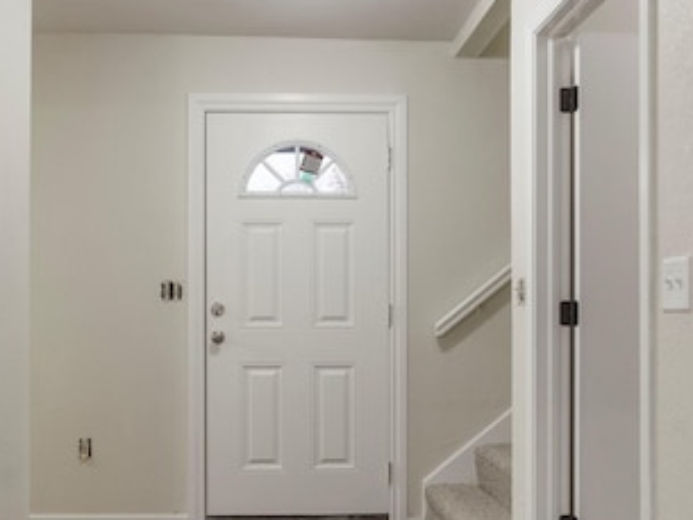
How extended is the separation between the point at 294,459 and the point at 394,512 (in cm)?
53

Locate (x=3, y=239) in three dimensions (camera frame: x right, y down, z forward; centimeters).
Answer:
(-102, -6, 218)

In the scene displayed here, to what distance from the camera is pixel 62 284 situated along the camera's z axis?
3.46 m

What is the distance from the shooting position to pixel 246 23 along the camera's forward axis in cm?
343

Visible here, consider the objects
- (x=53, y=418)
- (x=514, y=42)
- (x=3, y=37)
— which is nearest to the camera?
(x=3, y=37)

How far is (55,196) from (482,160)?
6.71ft

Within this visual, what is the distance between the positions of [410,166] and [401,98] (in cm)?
33

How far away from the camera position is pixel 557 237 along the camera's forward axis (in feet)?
8.13

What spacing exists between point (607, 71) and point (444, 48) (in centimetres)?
131

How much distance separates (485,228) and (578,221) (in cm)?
121

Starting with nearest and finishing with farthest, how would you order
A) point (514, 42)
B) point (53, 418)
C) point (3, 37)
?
1. point (3, 37)
2. point (514, 42)
3. point (53, 418)

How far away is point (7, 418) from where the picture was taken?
217 centimetres

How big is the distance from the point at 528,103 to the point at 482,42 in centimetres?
109

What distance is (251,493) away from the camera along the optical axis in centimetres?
348

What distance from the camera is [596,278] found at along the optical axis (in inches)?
97.3

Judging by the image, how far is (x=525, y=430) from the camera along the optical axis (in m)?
2.53

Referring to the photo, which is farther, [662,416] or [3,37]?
[3,37]

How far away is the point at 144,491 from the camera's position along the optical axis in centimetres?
343

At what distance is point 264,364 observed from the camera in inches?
139

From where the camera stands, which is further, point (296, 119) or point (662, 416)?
point (296, 119)

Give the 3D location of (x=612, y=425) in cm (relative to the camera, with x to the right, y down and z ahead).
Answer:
(85, 54, 244)

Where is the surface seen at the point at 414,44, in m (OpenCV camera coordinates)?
(0.32, -1.02, 3.69)

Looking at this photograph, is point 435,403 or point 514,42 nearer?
point 514,42
